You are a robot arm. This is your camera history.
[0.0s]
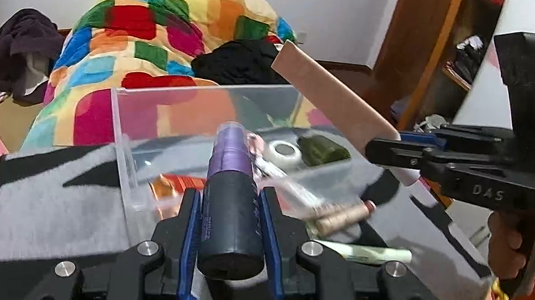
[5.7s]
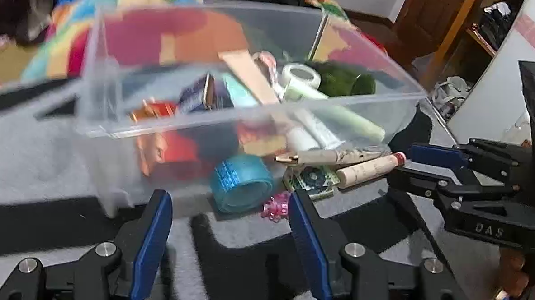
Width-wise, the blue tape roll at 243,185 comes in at 4.0 centimeters.
